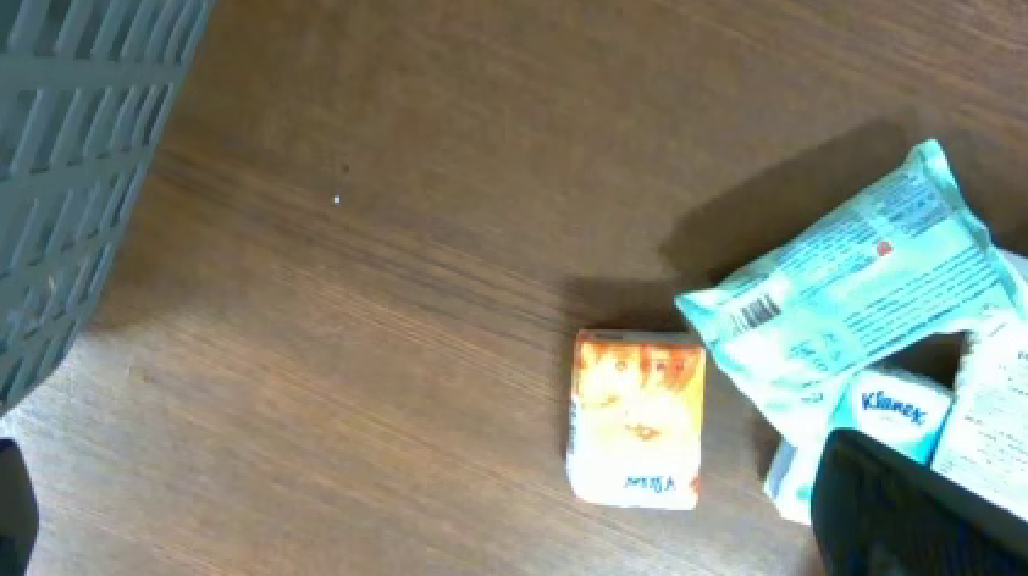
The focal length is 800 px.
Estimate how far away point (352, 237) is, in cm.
37.7
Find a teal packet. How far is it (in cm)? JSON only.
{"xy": [892, 274], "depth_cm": 31.7}
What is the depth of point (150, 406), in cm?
39.6
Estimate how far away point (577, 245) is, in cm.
36.7
